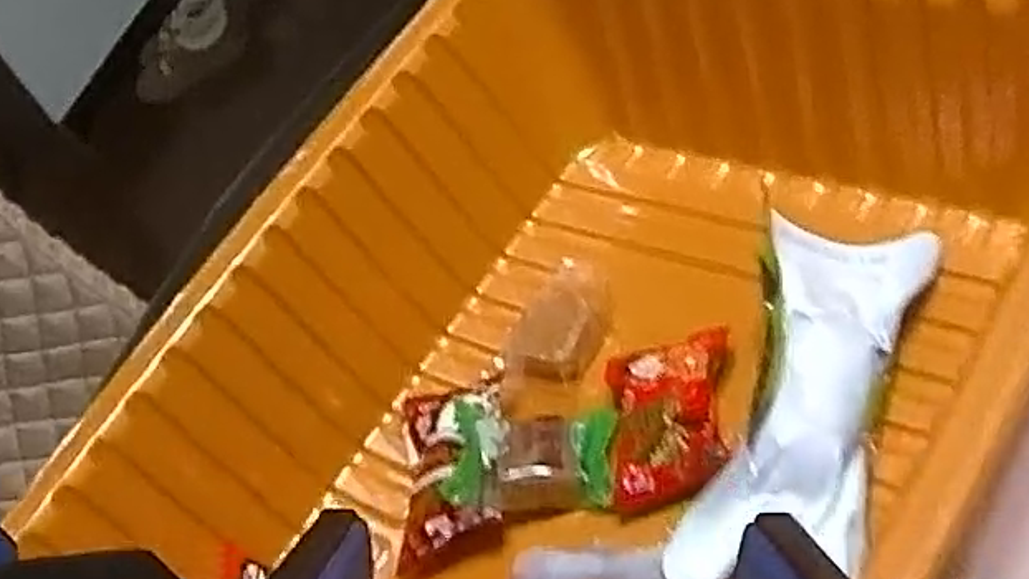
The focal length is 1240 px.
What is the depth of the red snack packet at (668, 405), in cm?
31.4
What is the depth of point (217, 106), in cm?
207.4
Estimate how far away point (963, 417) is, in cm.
21.2
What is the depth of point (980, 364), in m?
0.218
